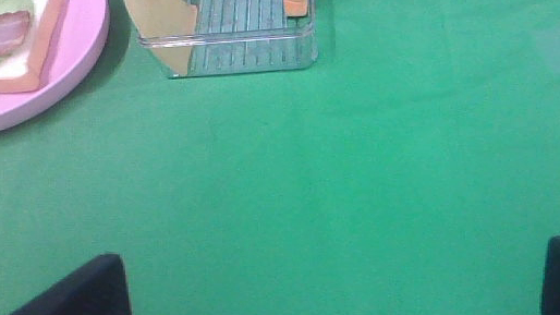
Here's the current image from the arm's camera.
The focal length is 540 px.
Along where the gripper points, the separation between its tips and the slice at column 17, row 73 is 31.4 centimeters.
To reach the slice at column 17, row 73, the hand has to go left.
